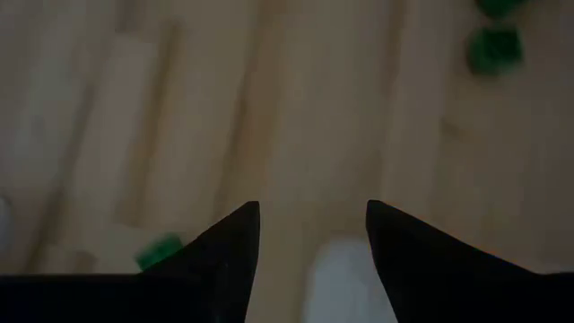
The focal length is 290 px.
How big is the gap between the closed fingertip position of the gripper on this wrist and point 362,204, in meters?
0.158

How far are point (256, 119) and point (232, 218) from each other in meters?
0.191

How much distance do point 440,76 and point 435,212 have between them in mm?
126

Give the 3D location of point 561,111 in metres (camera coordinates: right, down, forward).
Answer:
(0.250, -0.048, 0.263)

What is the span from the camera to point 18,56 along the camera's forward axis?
284 millimetres

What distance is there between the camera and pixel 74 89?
0.912ft

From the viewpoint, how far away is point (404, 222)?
84mm

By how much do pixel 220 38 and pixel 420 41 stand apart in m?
0.192

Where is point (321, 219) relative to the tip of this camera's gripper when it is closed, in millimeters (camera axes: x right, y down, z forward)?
(19, 30, 147)

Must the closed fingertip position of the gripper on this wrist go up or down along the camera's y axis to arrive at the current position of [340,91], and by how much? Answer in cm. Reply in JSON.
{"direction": "up", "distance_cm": 8.6}

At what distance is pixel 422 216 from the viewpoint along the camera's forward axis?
25.4 cm

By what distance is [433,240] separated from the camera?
0.236 feet

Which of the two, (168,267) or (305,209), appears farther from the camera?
(305,209)

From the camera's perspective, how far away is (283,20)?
28.1 centimetres

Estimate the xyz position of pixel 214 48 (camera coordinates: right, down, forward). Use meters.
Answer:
(-0.072, -0.112, 0.279)

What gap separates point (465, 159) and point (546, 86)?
104 mm

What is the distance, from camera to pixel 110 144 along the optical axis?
0.886 feet

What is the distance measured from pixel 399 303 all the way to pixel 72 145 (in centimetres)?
30.7

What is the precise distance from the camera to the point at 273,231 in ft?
0.839

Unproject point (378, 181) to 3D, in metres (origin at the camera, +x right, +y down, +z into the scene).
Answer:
(0.080, 0.016, 0.259)

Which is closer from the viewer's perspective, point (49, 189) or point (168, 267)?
point (168, 267)

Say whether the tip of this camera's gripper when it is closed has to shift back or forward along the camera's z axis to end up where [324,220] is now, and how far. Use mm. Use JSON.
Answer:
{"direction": "forward", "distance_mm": 146}

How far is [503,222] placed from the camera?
252 millimetres

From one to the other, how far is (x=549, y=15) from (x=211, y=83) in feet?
1.078
